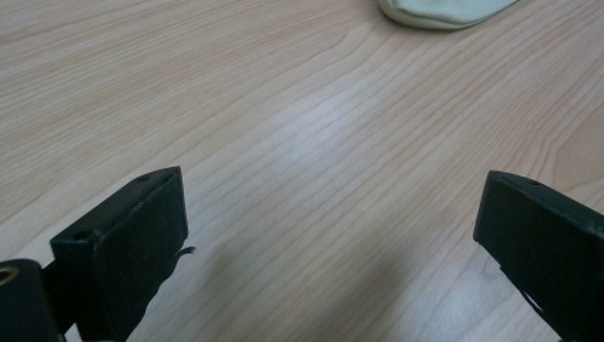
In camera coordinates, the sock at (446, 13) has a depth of 17.9 centimeters.
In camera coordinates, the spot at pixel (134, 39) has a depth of 16.1 centimeters.
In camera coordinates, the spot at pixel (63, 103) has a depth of 13.9 centimeters.
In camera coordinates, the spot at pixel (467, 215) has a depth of 12.9 centimeters.
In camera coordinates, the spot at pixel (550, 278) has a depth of 6.8 centimeters.
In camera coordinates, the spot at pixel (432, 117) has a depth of 15.2 centimeters.
